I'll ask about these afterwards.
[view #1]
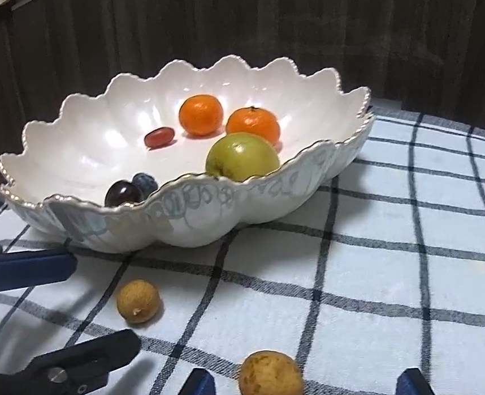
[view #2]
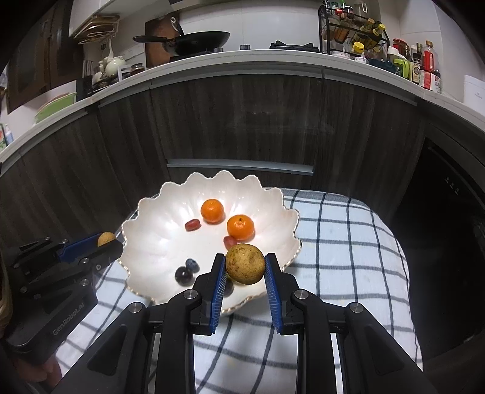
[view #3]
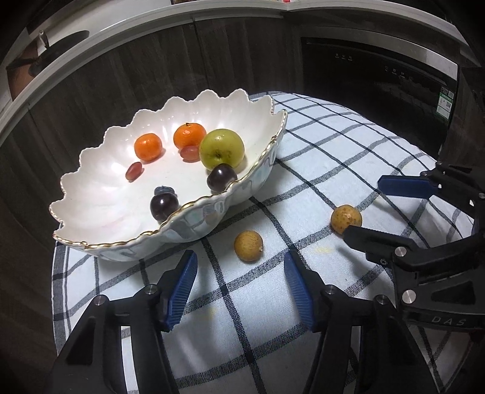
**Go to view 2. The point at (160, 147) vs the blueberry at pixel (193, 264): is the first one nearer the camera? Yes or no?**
no

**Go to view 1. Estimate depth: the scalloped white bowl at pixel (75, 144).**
About 30.7 centimetres from the camera.

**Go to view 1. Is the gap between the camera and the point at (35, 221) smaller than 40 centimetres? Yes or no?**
yes

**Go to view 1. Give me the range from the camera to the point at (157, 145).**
That's 32.6 centimetres.

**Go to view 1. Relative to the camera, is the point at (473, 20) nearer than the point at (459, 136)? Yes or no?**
no

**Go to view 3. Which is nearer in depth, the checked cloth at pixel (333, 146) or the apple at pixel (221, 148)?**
The apple sits closer.

